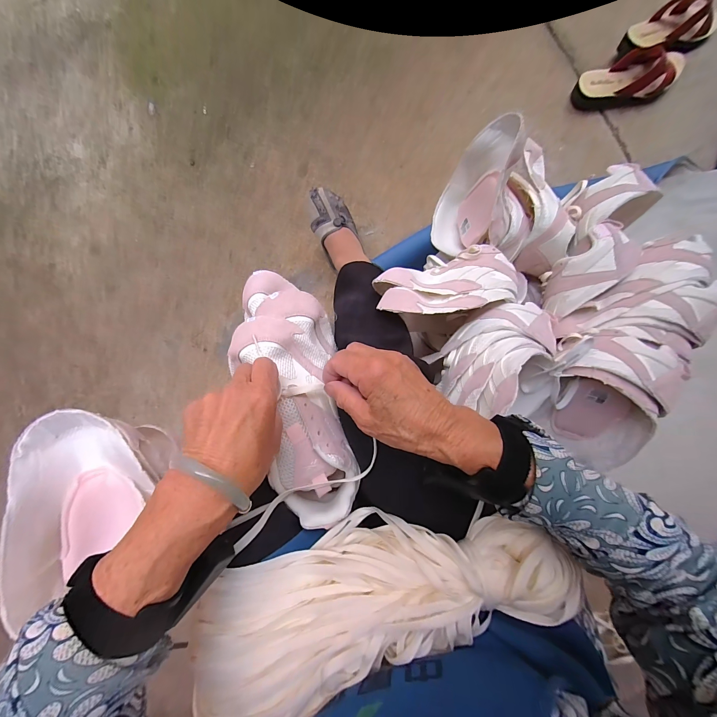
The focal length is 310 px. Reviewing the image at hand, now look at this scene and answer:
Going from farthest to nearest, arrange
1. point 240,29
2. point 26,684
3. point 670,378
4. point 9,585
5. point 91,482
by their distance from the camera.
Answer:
point 240,29, point 670,378, point 91,482, point 9,585, point 26,684

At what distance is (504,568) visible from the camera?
26.4cm

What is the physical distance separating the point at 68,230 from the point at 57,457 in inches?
29.97

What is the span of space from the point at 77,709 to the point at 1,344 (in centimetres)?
100.4

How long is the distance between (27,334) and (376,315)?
36.60 inches

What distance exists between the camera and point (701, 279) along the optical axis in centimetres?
42.6

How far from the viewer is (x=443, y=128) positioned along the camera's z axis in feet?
2.472

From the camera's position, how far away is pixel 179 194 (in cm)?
77.6

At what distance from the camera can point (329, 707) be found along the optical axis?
24.3 cm

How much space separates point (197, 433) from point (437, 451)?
0.181 meters

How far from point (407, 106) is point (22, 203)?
1.032 m

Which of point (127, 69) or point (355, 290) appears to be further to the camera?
point (127, 69)

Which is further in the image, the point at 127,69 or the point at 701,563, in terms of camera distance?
the point at 127,69

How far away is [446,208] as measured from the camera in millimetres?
560

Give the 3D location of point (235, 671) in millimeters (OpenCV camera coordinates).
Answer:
(-109, 279, 272)

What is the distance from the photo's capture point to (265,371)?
0.866ft

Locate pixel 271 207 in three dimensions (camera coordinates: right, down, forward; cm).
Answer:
(-21.4, -37.0, 74.7)

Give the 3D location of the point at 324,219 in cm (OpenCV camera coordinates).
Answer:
(-6.8, -27.8, 61.2)

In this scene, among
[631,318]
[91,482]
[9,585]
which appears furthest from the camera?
[631,318]

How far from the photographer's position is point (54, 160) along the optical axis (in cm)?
80.5

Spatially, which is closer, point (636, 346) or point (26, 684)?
point (26, 684)

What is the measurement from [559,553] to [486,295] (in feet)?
0.945

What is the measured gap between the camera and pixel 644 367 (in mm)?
375
